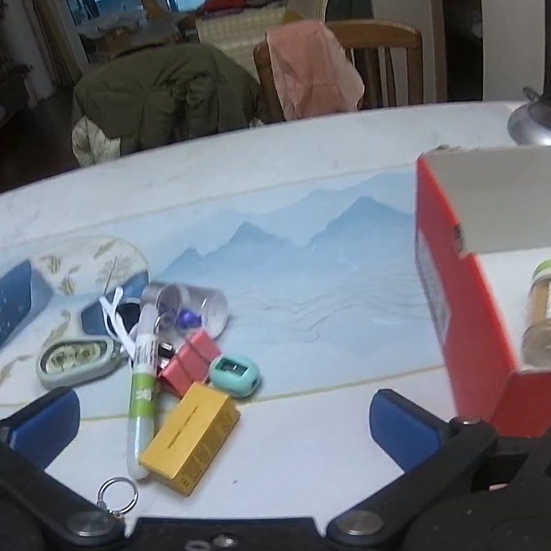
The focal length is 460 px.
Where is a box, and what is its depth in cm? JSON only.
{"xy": [495, 212], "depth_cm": 34.6}
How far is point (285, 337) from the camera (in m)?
0.369
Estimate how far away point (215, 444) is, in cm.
29.8
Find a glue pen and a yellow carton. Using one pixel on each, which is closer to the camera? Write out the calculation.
Glue pen: pixel (146, 342), depth ≈ 35.0 cm
Yellow carton: pixel (193, 433), depth ≈ 28.5 cm
Compare the depths: 28.5 < 35.0
Answer: yellow carton
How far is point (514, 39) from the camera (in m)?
0.797
